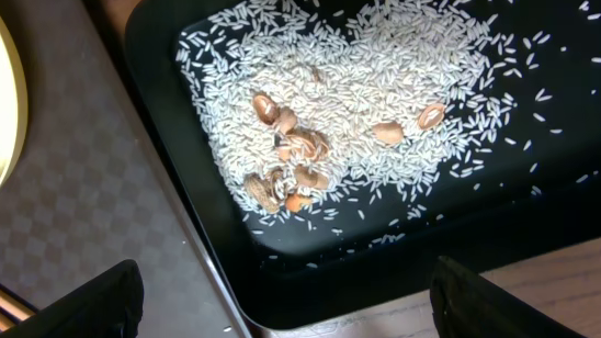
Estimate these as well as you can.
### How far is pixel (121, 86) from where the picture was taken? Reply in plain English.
Pixel (121, 86) sits about 20.3 centimetres away.

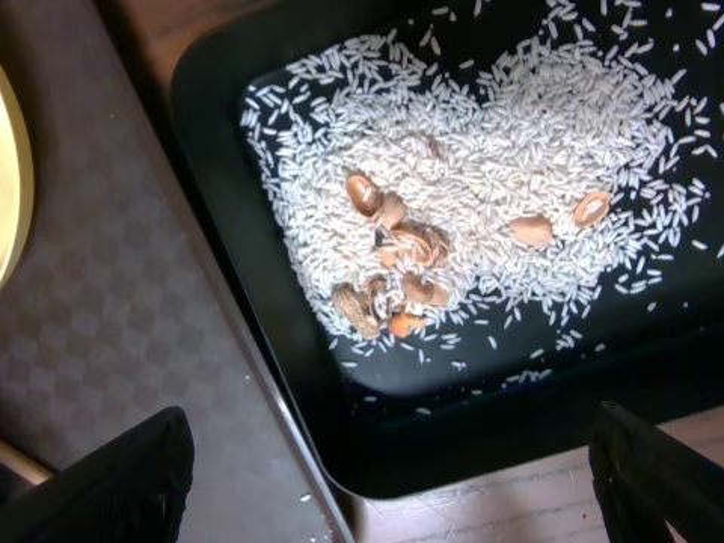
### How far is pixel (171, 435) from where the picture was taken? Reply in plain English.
Pixel (171, 435) sits about 9.3 centimetres away.

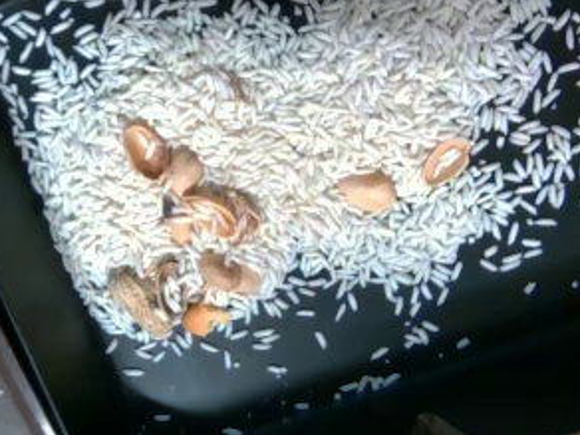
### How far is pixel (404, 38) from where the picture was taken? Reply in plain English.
Pixel (404, 38) sits about 20.9 centimetres away.

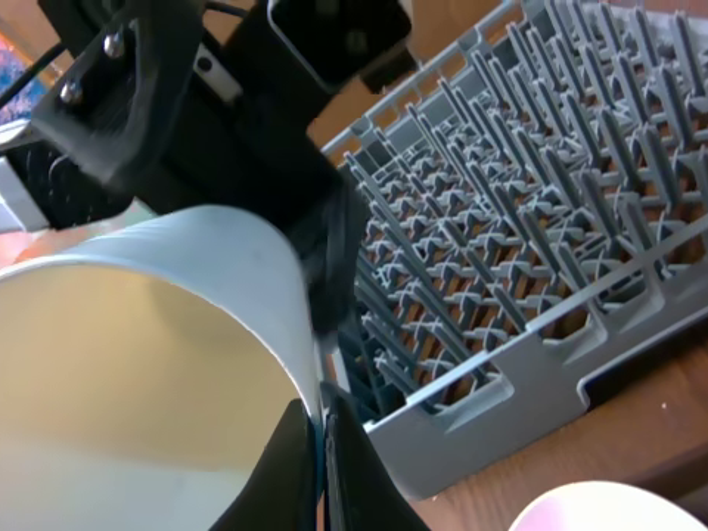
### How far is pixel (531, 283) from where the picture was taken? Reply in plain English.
Pixel (531, 283) sits about 46.5 centimetres away.

